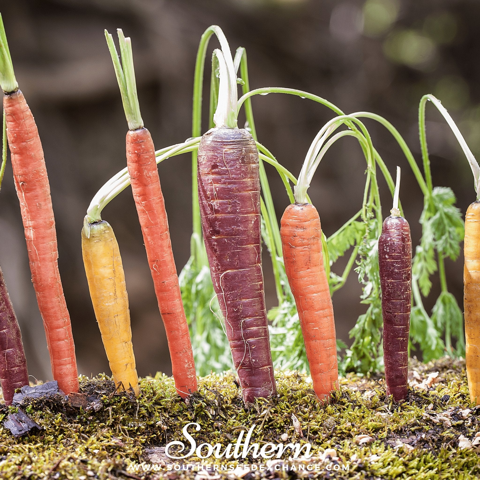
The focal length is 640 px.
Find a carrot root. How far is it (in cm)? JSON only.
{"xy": [42, 236], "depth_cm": 34.9}
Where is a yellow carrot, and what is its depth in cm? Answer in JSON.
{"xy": [110, 301], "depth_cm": 36.1}
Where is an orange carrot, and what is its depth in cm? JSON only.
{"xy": [154, 224], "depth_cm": 35.4}
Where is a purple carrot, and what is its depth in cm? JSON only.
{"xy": [236, 251], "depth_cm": 35.0}
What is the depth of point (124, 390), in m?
0.363
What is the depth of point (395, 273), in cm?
36.1
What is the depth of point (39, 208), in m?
0.346
